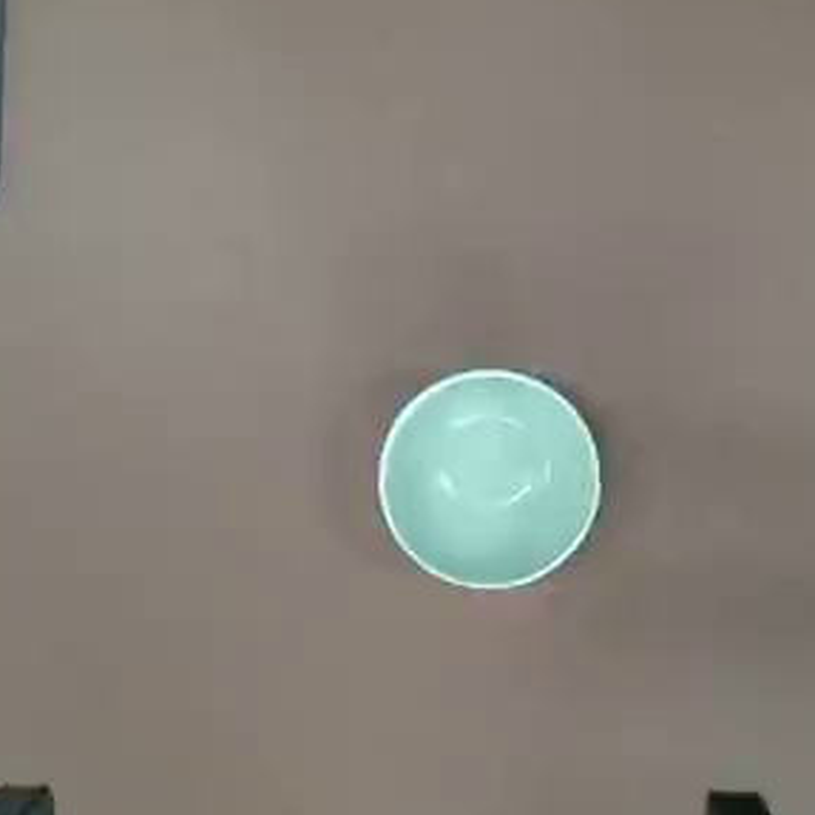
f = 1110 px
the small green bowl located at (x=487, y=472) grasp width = 12 cm.
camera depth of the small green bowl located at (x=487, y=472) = 64 cm.
